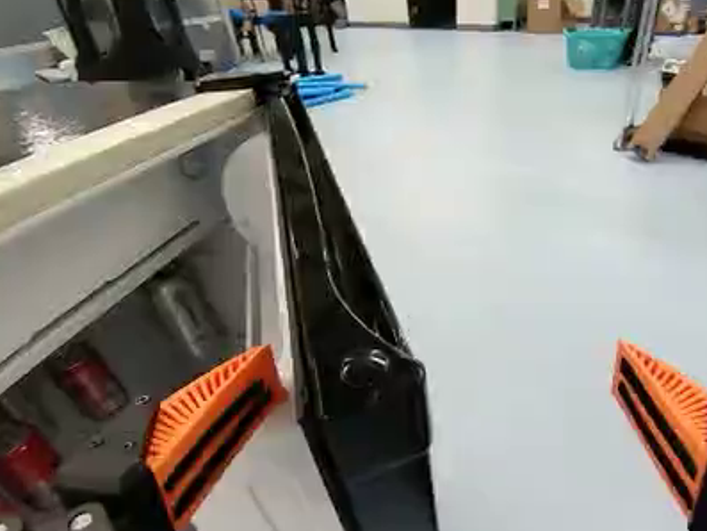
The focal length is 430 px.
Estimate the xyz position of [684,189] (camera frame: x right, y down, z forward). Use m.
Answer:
(1.492, -0.345, 1.673)

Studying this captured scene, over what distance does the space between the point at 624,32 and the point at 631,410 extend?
15.161 ft

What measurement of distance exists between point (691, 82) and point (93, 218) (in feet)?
7.774

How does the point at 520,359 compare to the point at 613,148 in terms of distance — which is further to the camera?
the point at 613,148

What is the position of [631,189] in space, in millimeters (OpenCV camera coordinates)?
(1272, -351, 1753)

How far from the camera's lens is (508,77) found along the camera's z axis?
3.694 metres

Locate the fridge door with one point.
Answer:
[374, 467]

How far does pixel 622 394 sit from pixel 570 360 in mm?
1036

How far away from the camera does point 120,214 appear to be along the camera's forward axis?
18.63 inches

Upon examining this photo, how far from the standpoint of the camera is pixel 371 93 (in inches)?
145.64

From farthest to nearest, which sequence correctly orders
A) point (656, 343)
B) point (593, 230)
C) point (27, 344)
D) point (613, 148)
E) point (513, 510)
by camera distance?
1. point (613, 148)
2. point (593, 230)
3. point (656, 343)
4. point (513, 510)
5. point (27, 344)

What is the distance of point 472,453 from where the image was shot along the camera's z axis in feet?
2.982

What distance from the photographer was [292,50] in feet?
14.668

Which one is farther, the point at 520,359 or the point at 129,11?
the point at 129,11

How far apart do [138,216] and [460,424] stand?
0.795 metres

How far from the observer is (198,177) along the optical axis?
1.821ft

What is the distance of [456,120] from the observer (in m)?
2.885

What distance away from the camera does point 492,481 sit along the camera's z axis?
2.781ft
